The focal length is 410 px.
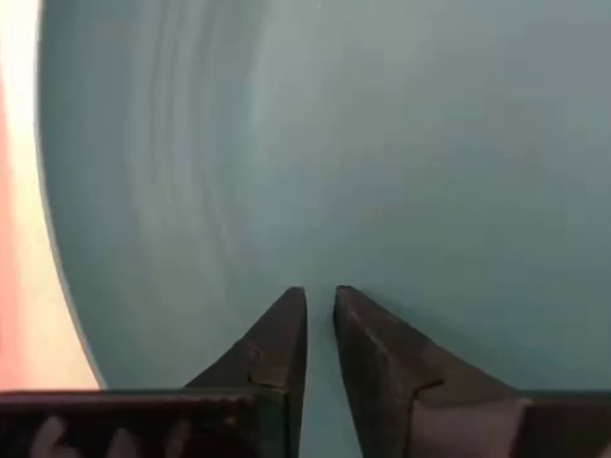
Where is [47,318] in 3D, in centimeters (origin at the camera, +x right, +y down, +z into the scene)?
(-10.8, 3.8, 16.6)

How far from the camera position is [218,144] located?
0.135m

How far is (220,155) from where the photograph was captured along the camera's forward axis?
0.135 m

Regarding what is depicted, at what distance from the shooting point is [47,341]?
16.6cm

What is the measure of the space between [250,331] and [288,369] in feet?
0.053

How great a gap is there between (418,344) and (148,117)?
0.366 feet

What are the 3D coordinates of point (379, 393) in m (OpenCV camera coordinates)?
(0.013, 0.029, 0.073)

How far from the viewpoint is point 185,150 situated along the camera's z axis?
13.6cm

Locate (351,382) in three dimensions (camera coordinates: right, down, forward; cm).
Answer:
(1.0, 3.4, 9.1)

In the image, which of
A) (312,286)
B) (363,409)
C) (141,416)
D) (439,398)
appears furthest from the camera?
(312,286)

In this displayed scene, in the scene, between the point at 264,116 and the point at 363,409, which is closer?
the point at 363,409

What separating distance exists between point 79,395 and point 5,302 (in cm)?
18.3

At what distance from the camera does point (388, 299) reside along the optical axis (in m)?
0.115

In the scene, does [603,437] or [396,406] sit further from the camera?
[396,406]

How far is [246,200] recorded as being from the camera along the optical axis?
5.24 inches

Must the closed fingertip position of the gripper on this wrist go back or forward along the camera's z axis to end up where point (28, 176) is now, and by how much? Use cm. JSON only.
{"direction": "forward", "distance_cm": 5.9}

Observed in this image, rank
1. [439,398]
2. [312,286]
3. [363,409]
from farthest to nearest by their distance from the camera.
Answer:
[312,286] → [363,409] → [439,398]

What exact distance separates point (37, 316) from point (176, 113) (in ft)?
0.356

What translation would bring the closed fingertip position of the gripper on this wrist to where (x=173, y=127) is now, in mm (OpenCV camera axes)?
(-49, -54, 26)

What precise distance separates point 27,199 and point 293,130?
124mm

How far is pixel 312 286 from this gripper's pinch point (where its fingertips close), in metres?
0.016

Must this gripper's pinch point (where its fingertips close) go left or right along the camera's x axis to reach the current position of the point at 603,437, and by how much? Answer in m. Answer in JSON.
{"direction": "right", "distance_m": 0.022}

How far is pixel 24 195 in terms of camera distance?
17.0 centimetres

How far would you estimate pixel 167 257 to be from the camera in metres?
0.133

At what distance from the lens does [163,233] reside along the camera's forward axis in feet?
0.440

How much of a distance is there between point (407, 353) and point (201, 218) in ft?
0.283

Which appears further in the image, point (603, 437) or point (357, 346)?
point (357, 346)
